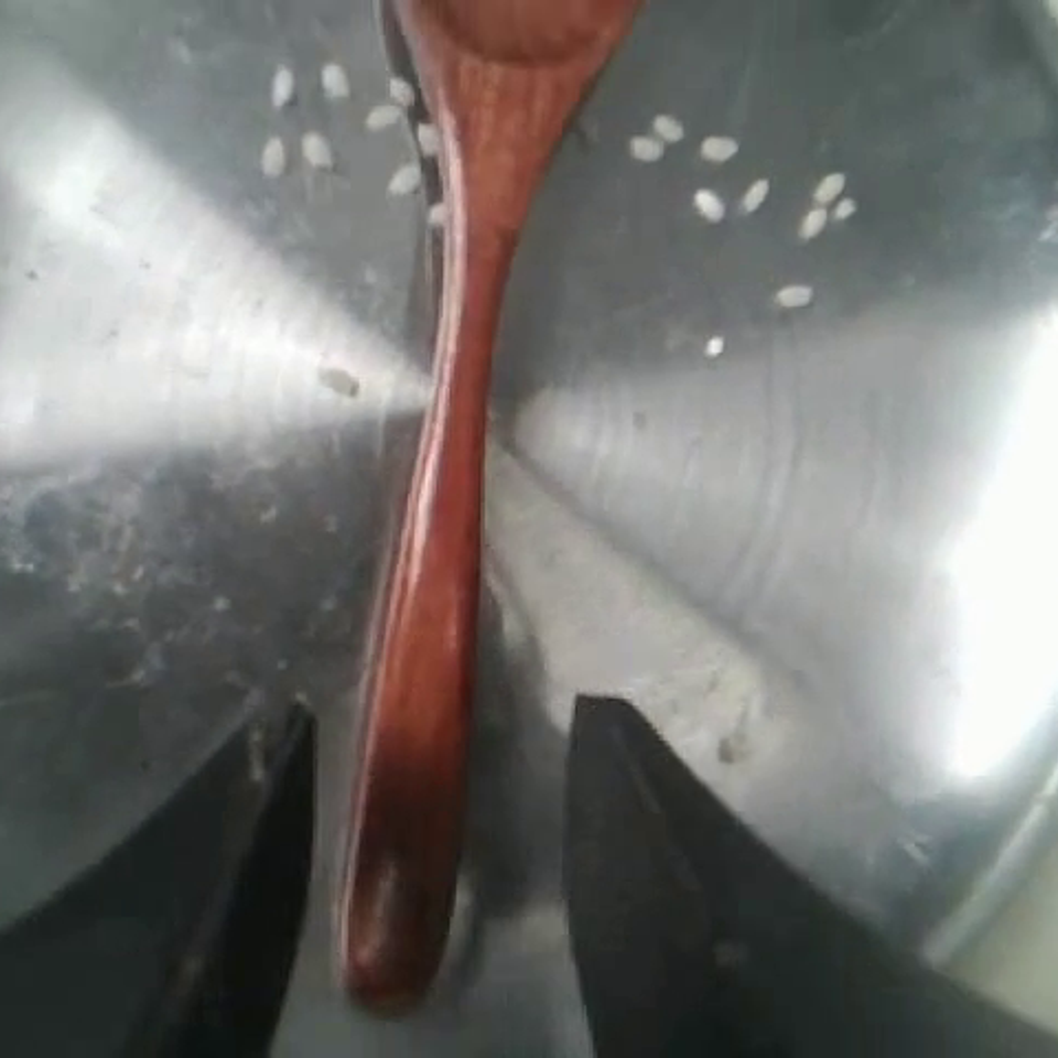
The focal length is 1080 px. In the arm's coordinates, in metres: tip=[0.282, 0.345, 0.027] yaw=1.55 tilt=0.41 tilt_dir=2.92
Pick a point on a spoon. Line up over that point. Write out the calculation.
Spoon: pixel (508, 67)
Spot straight below the gripper: (439, 754)
Offset right in the picture ~ 0.007 m
Offset up in the picture ~ 0.085 m
Picture right, in the arm's axes = (cos(yaw), sin(yaw)) = (cos(1.55), sin(1.55)) = (0.021, 1.000)
Picture up, in the arm's axes = (-sin(yaw), cos(yaw)) = (-1.000, 0.021)
Move = offset right * picture right + offset up * picture up = 0.007 * (0.021, 1.000) + 0.085 * (-1.000, 0.021) = (-0.085, 0.009) m
Goal = tip + move = (0.282, 0.345) + (-0.085, 0.009) = (0.197, 0.354) m
Distance to move = sqrt((-0.085)**2 + 0.009**2) = 0.085 m
Lined up to begin with (within 0.02 m)? 0.085 >= 0.02, so no
